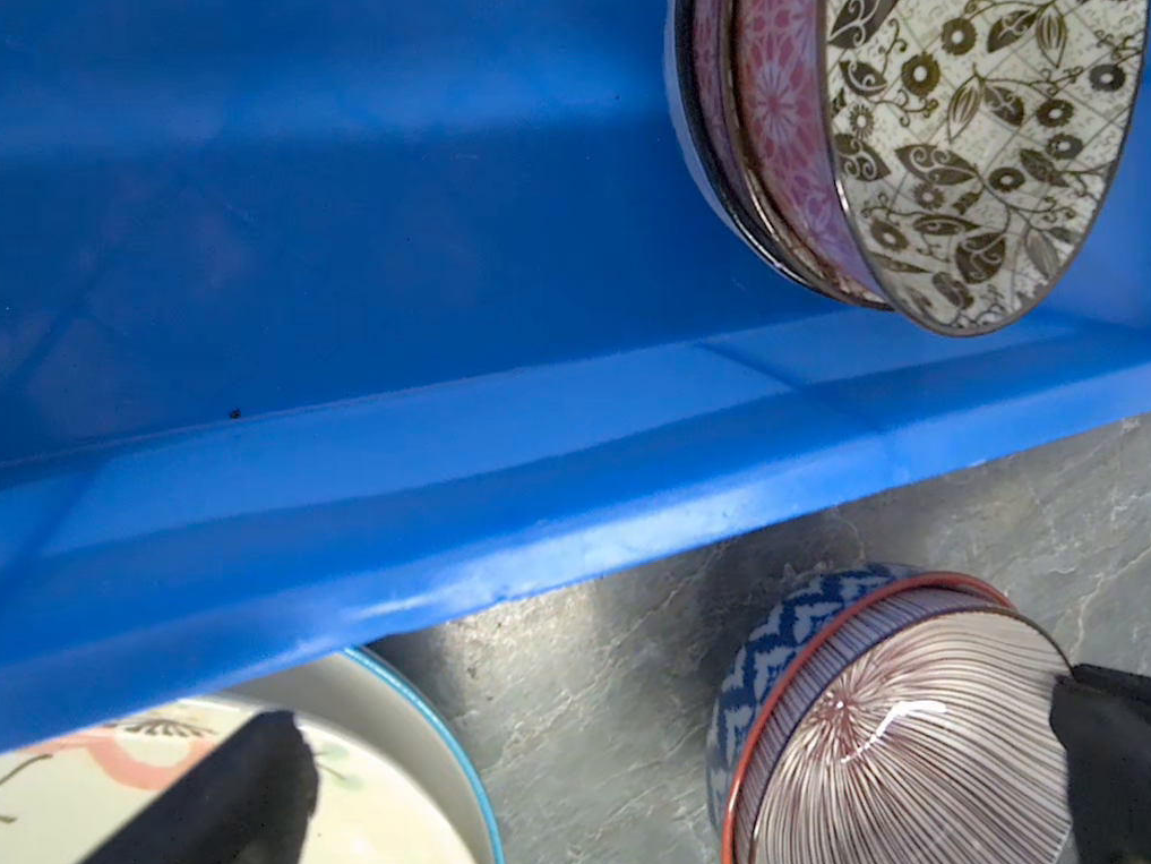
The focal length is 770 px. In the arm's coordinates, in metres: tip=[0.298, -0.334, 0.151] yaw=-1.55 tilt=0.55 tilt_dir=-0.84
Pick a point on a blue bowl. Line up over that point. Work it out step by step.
Blue bowl: at (759, 665)
Spot straight below the gripper: (462, 464)
Gap right in the image ≈ 0.079 m
Gap up in the image ≈ -0.060 m
Image right, in the arm's axes = (cos(yaw), sin(yaw)) = (cos(-1.55), sin(-1.55)) = (0.021, -1.000)
Image up, in the arm's axes = (-sin(yaw), cos(yaw)) = (1.000, 0.021)
Move = gap right × image right + gap up × image up = 0.079 × (0.021, -1.000) + (-0.060) × (1.000, 0.021) = (-0.058, -0.080) m
Goal = tip + move = (0.298, -0.334) + (-0.058, -0.080) = (0.240, -0.414) m
Distance to move = √((-0.058)² + (-0.080)²) = 0.099 m
Lined up already (within 0.02 m)? 0.099 ≥ 0.02, so no
